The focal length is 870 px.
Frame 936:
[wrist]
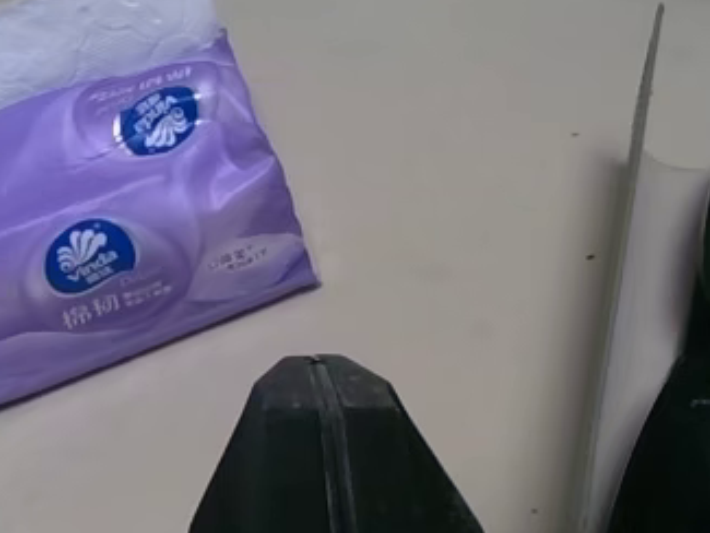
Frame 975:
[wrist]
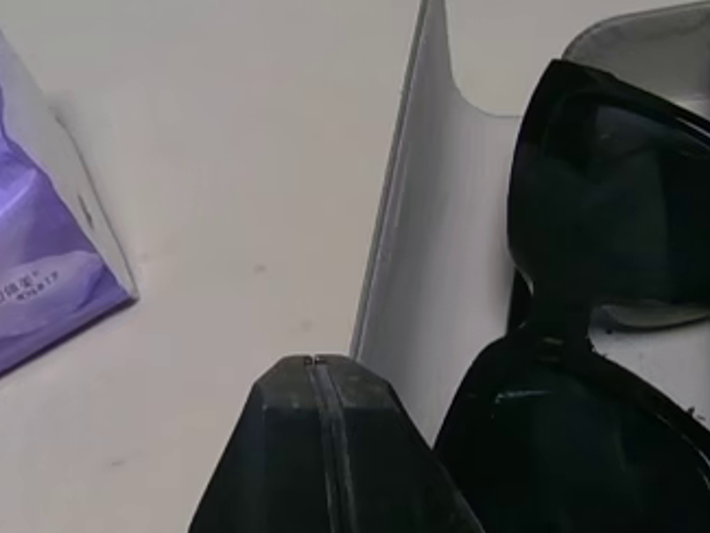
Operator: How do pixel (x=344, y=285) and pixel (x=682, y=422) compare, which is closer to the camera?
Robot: pixel (x=682, y=422)
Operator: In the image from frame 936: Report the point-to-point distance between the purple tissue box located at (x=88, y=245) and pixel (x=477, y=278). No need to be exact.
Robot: 11 cm
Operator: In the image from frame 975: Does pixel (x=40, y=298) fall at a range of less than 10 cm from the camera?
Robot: no
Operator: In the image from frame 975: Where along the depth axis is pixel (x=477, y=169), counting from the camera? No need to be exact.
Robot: 22 cm
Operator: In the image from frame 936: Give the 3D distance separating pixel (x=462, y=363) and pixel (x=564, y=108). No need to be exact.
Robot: 11 cm
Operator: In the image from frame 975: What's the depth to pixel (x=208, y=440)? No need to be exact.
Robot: 19 cm
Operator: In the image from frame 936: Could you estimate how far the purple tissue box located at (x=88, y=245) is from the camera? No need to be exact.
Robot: 22 cm
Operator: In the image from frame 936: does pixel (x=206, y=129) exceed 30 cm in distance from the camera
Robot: no
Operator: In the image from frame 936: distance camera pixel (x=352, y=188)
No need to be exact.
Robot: 29 cm
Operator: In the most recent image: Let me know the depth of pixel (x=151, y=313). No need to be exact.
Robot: 22 cm
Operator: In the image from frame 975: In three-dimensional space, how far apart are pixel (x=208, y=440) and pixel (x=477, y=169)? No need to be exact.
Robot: 9 cm
